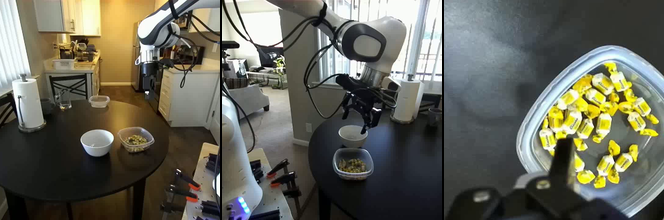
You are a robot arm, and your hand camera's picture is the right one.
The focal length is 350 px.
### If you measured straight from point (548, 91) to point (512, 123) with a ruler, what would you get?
7.6 cm.

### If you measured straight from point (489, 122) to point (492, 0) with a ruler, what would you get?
13.6 cm.

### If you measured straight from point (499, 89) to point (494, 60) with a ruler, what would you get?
3.3 cm.

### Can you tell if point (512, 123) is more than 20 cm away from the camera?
Yes.

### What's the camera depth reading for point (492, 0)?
39.9 cm.

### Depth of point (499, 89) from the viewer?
41.2 cm.

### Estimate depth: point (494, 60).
40.8 cm.

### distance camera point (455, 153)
42.6 cm.

